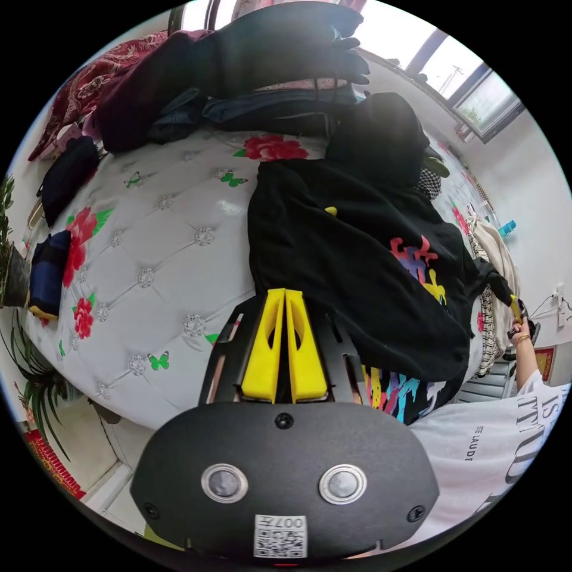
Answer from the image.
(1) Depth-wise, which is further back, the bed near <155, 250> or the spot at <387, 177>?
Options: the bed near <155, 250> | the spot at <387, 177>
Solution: the spot at <387, 177>
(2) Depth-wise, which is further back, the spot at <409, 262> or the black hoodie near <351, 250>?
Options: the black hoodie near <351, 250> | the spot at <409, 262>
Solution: the spot at <409, 262>
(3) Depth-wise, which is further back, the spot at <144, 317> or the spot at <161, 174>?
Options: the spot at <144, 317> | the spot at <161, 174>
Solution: the spot at <161, 174>
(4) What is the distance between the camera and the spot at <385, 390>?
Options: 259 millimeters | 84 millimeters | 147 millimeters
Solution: 259 millimeters
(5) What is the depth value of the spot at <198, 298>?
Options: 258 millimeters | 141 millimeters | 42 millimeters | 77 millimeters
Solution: 258 millimeters
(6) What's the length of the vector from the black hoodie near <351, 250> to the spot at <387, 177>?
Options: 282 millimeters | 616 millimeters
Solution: 282 millimeters
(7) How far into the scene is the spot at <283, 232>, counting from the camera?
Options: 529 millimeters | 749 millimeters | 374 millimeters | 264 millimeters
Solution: 264 millimeters
